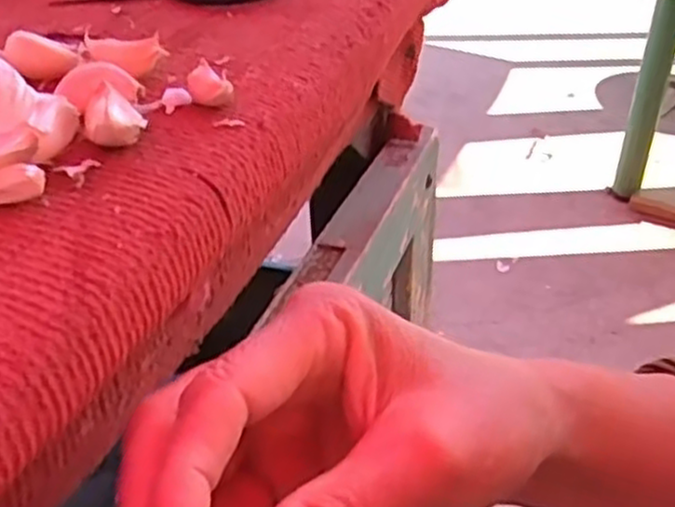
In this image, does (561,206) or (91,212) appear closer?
(91,212)

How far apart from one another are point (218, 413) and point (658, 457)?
19.3 cm

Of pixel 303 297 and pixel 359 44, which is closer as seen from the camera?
pixel 303 297

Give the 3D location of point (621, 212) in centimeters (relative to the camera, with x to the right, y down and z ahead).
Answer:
(59.4, -8.5, 149.3)

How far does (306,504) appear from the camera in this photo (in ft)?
0.648

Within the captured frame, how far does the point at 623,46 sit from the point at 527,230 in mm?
1132

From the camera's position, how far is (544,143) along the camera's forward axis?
1.750m

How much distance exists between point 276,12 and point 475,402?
23.4 cm

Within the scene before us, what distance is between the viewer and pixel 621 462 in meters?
0.280

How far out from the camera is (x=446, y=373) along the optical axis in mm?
227

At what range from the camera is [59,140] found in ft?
0.841

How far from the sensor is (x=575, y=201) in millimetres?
1547

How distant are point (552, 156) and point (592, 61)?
644 mm

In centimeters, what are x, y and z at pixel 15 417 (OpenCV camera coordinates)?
(-7.3, 3.7, 18.5)

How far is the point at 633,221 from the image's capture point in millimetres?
1470

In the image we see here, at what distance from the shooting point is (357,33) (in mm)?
358

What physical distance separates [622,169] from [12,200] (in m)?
1.455

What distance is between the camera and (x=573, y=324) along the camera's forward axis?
1274 mm

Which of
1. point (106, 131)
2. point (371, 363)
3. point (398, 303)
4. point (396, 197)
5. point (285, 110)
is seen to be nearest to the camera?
point (371, 363)

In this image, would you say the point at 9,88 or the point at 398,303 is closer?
the point at 9,88

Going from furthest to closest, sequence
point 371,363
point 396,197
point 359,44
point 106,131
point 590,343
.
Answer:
point 590,343 > point 396,197 > point 359,44 > point 106,131 > point 371,363

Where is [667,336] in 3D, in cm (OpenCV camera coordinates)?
(56.2, 14.3, 122.7)

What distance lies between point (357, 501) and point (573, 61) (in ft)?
7.309
